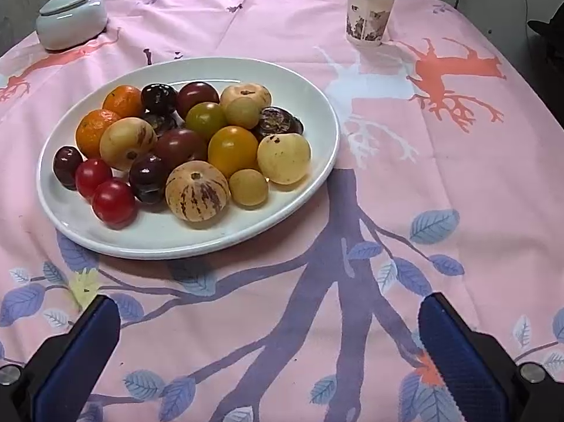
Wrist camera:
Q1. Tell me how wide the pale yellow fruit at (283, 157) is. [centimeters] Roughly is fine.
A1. Somewhere near 4 centimeters.

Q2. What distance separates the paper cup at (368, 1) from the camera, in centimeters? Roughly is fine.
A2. I'd say 41 centimeters.

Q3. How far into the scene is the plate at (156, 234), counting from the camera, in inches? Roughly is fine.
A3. Maybe 10 inches.

